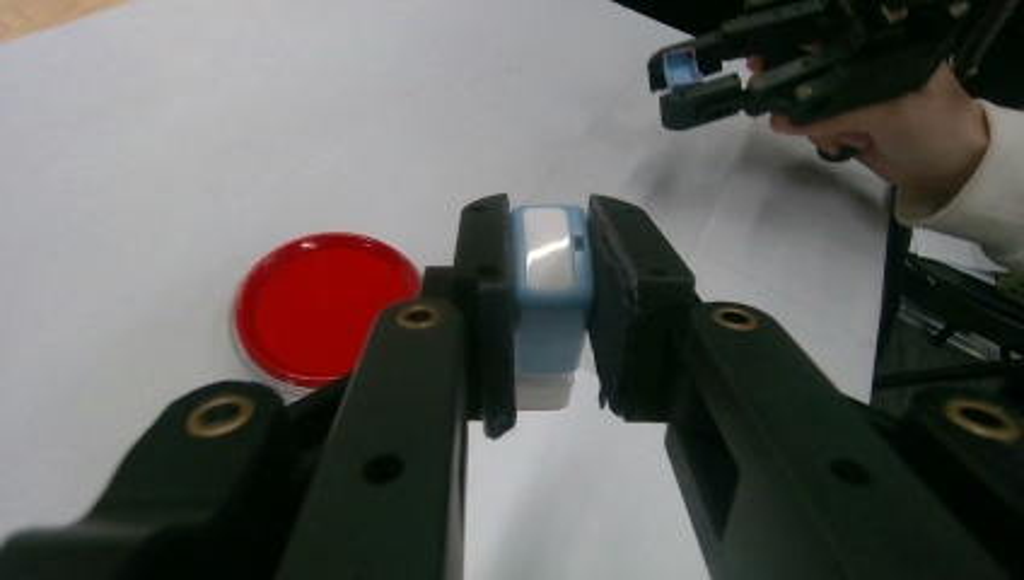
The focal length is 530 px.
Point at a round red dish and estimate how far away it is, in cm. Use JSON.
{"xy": [324, 283], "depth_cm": 22.3}
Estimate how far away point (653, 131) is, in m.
0.356
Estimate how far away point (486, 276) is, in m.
0.087
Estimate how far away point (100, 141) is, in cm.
26.3
